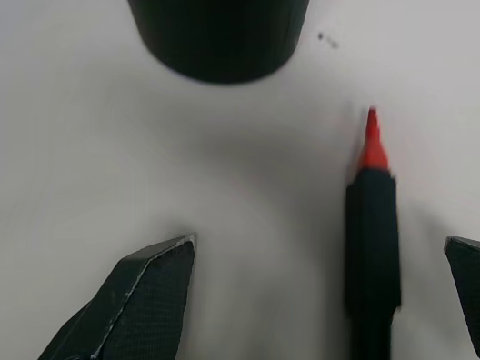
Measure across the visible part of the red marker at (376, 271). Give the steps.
Actual span ≈ 1.7 cm
Edges: (345, 271), (399, 271)
Apparent span = 399 - 345 = 54 px
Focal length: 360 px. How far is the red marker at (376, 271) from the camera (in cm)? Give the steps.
Depth = focal length · actual span / apparent span = 360 · 1.7 / 54 = 11.3 cm
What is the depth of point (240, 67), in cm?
13.1
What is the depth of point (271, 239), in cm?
11.3
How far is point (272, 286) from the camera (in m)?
0.11
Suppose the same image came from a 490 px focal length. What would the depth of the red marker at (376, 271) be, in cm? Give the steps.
Depth = focal length · actual span / apparent span = 490 · 1.7 / 54 = 15.4 cm
